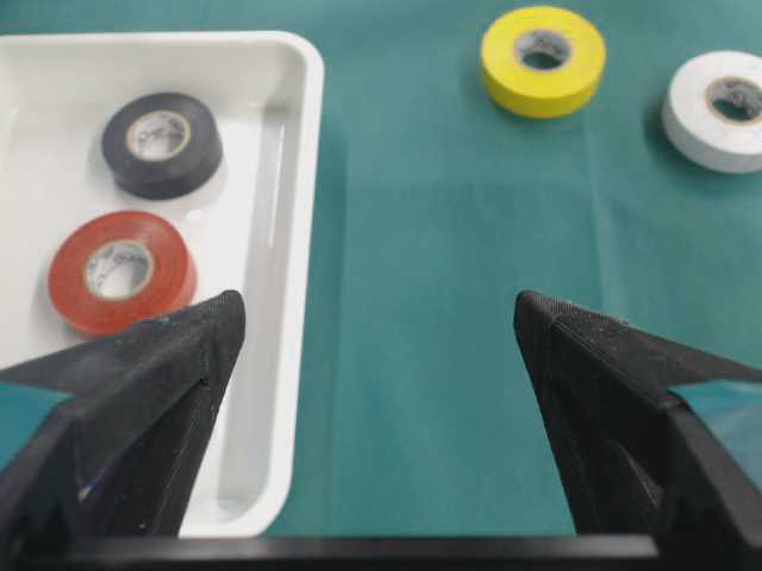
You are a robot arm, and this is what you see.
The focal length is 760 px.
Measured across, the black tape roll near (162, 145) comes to 6.5 centimeters.
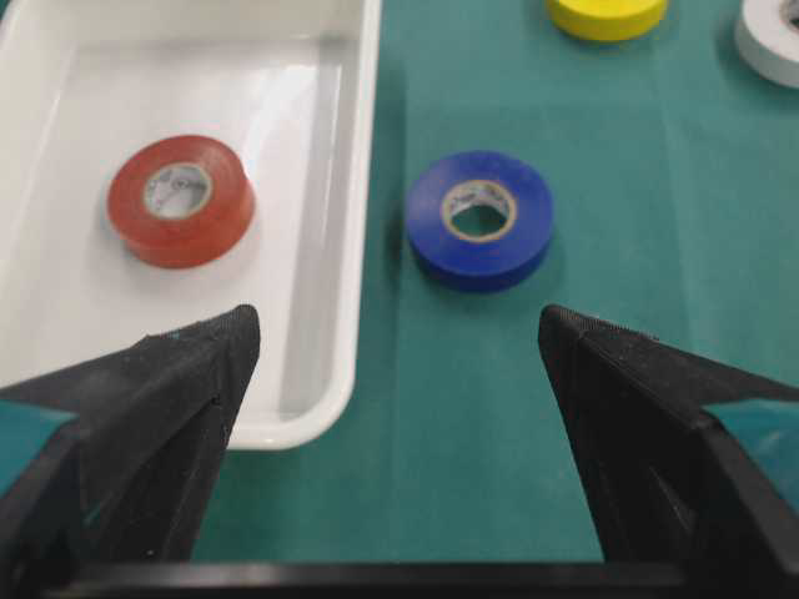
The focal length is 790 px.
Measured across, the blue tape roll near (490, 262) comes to 7.2 centimeters.
